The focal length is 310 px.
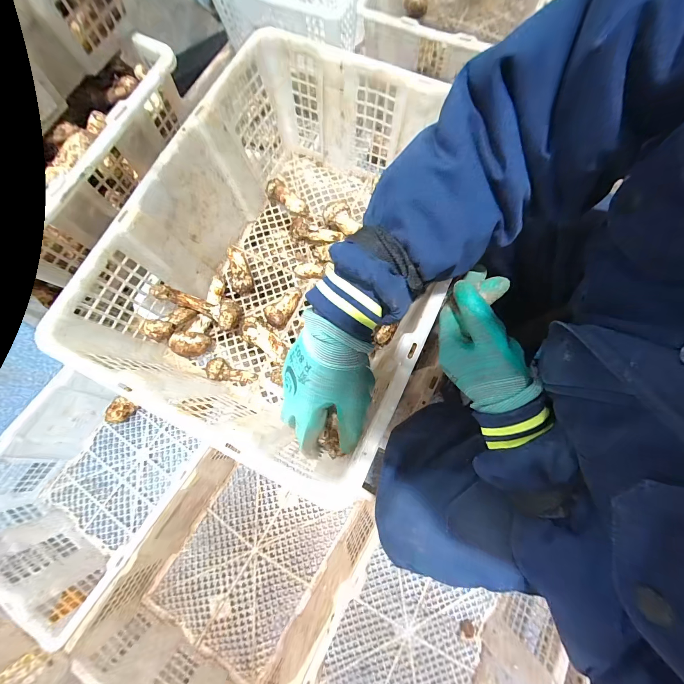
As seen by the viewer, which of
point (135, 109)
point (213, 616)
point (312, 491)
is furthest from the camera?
point (213, 616)

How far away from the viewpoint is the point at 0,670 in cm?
42.6

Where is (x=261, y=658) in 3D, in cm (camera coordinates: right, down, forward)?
(-16.0, 62.7, 61.2)

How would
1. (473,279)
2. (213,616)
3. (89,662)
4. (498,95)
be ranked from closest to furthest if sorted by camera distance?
(498,95) < (473,279) < (89,662) < (213,616)

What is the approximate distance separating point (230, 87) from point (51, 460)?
2.695ft

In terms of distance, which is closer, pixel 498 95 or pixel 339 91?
pixel 498 95

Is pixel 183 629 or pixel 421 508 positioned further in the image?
pixel 183 629

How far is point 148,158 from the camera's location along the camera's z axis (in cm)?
44.2

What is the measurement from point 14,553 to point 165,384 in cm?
58.9

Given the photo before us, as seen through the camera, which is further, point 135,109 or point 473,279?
point 135,109

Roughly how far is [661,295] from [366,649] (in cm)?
79.3

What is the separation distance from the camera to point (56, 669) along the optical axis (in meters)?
0.472

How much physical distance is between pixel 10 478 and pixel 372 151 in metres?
0.926

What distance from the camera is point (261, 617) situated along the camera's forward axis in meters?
0.634

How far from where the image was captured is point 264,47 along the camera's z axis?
39.9cm

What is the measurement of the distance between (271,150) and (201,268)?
23.2 centimetres

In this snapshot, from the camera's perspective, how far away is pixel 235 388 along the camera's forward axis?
450 mm

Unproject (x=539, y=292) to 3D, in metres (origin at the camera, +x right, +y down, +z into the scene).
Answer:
(0.238, -0.059, 0.372)

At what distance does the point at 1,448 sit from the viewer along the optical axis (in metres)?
0.581

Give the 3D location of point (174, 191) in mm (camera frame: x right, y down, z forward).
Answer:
(-204, -183, 377)

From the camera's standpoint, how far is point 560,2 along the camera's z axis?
0.189 meters

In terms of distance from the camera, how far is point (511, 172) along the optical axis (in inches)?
8.97

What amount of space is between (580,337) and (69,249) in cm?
54.3
